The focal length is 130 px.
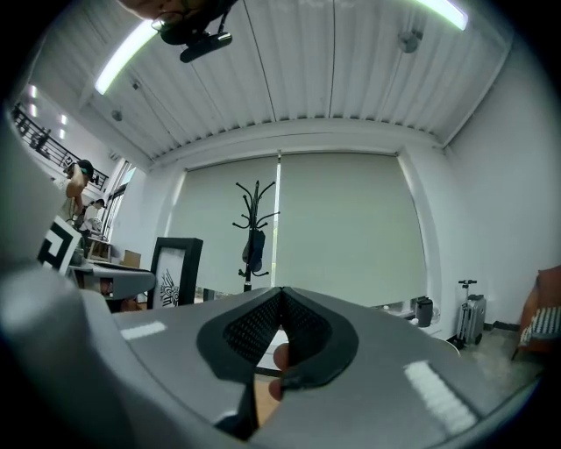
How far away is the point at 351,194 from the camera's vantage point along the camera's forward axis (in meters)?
1.365

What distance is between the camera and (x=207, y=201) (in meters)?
1.695

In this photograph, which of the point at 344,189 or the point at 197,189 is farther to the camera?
the point at 197,189

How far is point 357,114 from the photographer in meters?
1.270

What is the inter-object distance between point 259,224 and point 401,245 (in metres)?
1.569

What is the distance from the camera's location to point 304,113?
1398 millimetres

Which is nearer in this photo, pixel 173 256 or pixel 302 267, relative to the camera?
pixel 173 256

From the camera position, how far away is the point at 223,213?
1580 mm

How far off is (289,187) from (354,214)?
2.590 ft

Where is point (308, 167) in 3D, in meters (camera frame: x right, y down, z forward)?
(0.357, -0.686, 1.567)

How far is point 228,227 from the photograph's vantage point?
1.505 m

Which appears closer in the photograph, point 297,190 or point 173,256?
point 173,256

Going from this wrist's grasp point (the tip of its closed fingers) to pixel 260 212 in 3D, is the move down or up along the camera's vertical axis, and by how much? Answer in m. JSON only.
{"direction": "up", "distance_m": 0.156}

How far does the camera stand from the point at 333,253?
1.221 metres

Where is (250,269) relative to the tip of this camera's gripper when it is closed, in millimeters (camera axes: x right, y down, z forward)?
(-188, 257, 708)

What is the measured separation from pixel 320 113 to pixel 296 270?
189.3cm

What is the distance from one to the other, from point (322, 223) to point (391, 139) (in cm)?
151.5

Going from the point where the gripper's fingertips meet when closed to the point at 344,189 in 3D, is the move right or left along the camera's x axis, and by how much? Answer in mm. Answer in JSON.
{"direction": "right", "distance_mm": 739}

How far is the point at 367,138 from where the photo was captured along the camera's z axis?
1370 mm

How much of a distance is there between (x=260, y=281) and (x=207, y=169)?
1879 millimetres

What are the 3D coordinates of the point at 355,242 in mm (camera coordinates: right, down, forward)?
(749, 208, 1209)

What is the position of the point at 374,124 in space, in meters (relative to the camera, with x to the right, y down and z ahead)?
(1.232, -1.266, 1.275)

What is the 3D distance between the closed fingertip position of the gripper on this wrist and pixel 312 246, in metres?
1.235

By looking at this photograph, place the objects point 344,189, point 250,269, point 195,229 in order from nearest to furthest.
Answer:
point 250,269 → point 344,189 → point 195,229

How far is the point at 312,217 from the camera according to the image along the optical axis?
137.2cm

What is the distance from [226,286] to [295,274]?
0.764 metres

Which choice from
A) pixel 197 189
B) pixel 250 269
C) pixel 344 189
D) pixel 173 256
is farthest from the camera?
pixel 197 189
